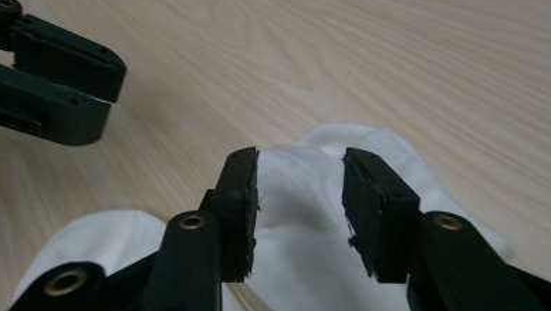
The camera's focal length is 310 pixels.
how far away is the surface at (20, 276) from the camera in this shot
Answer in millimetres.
about 143 mm
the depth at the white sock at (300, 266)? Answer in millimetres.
about 127 mm
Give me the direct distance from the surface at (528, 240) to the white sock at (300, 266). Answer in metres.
about 0.098 m
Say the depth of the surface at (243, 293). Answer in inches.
about 5.1 in
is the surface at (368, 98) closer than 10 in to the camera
yes
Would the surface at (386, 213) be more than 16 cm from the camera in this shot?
no
